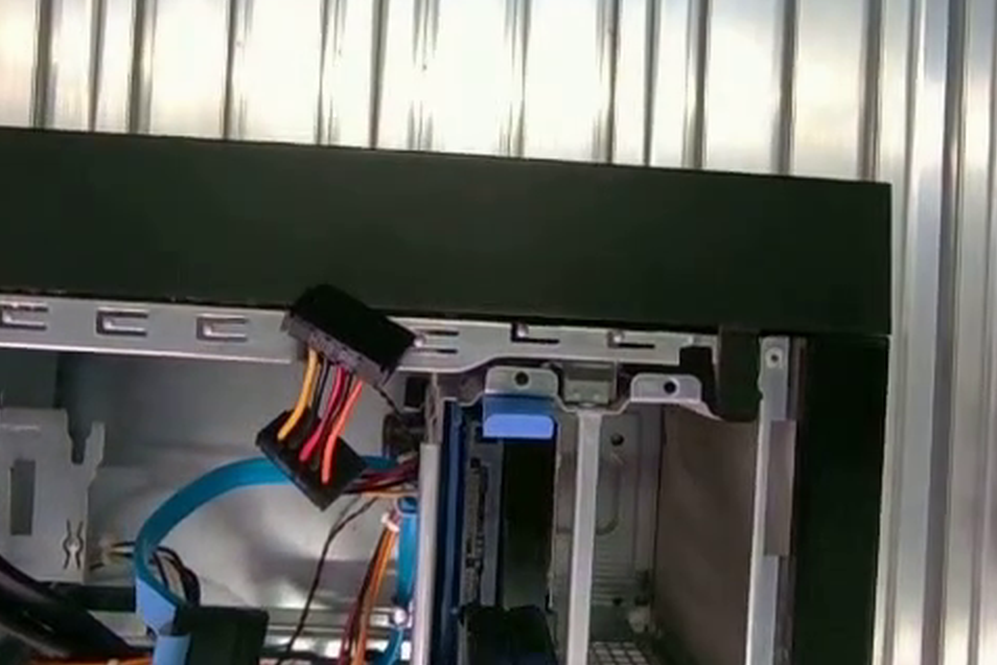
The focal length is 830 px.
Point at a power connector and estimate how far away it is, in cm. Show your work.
Location: (341, 339)
Edges: (295, 299), (400, 363)
Size in pixels = √((400 - 295)² + (363 - 299)²) = 123 px
Actual size ≈ 2.5 cm
Depth = focal length · actual size / size in pixels = 830 · 2.5 / 123 = 16.9 cm
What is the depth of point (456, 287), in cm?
18.2
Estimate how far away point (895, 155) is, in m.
0.37
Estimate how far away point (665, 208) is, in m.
0.18
